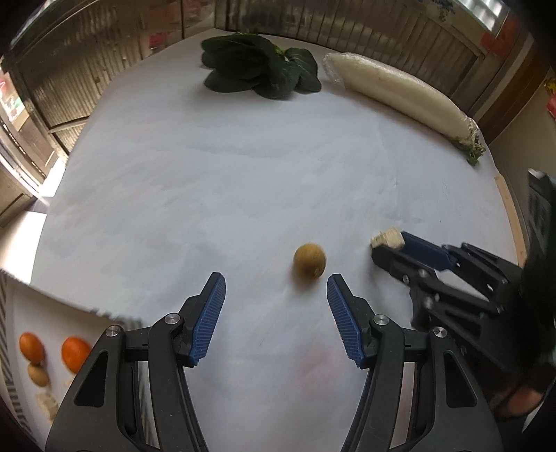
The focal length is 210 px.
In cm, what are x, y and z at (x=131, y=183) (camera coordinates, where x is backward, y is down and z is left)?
(-16.6, -4.1, 13.5)

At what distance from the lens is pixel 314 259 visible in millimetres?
138

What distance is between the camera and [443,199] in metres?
0.208

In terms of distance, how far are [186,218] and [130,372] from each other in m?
0.124

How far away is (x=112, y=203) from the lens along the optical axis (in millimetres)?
156

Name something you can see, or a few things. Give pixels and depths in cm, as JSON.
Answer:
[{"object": "small round brown fruit", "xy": [309, 261], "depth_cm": 13.8}, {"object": "striped-rim tray", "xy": [104, 315], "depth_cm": 9.2}, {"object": "chunk", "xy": [386, 239], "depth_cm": 14.9}, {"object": "long white radish", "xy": [400, 94], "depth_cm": 23.0}]

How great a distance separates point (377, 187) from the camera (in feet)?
0.645

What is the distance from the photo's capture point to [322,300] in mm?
149

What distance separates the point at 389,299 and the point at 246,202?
145 millimetres

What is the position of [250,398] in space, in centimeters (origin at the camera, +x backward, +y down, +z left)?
(-11.4, 12.1, 1.7)

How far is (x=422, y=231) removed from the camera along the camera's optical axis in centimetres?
18.5

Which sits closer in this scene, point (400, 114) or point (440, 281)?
point (440, 281)

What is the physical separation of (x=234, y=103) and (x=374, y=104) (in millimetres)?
207

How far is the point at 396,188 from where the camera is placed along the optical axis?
200 mm

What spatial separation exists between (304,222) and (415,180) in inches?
6.19

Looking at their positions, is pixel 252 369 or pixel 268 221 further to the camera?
pixel 268 221

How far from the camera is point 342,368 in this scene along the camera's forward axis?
0.425 ft

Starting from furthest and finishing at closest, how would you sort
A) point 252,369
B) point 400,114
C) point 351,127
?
point 400,114 → point 351,127 → point 252,369
